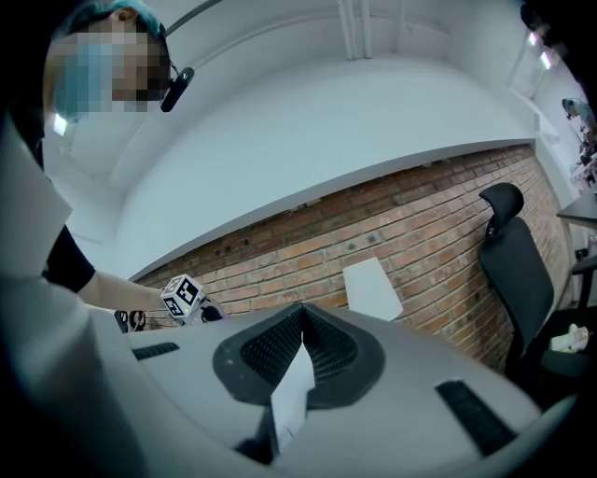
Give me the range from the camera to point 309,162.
0.514m.
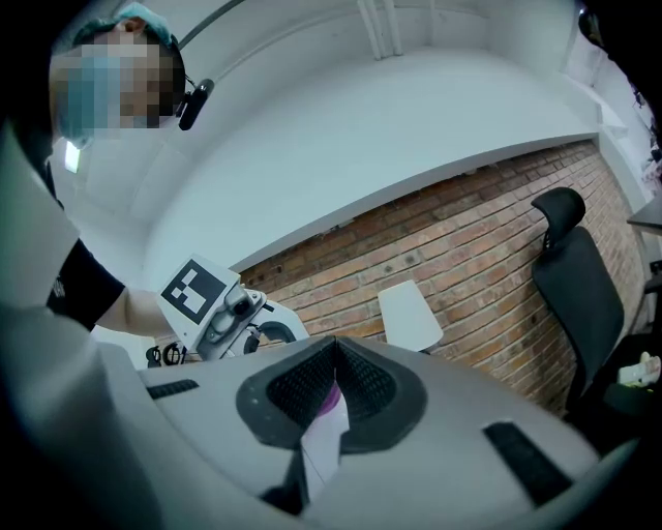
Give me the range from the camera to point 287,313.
0.183m.
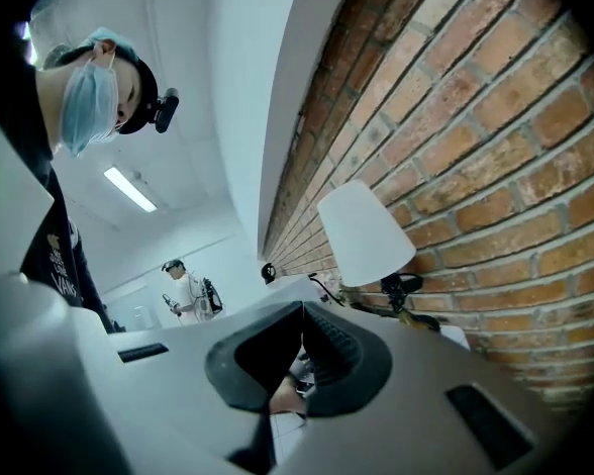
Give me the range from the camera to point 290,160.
0.617m.
